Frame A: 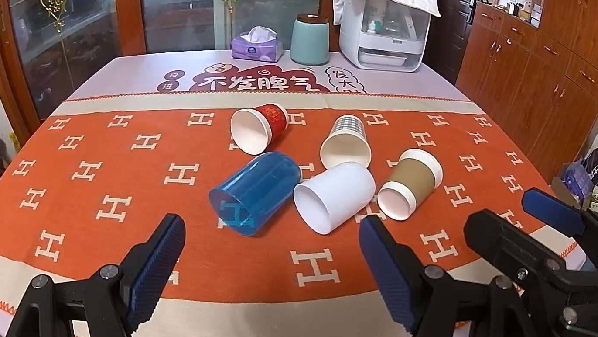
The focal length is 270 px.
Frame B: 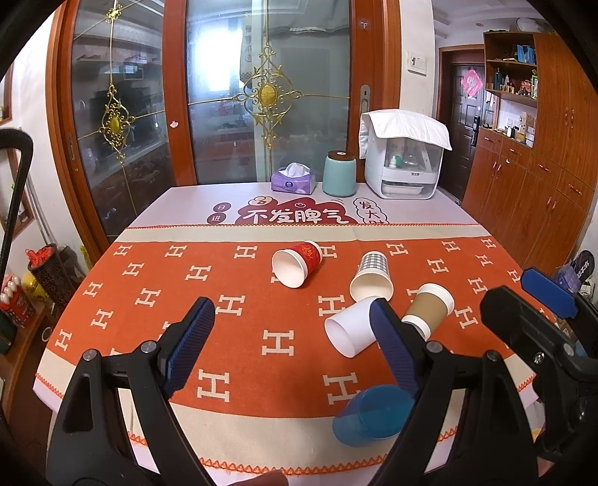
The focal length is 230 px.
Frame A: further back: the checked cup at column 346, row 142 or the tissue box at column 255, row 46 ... the tissue box
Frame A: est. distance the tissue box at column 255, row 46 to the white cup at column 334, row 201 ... 582 millimetres
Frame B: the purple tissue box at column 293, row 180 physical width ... 145 millimetres
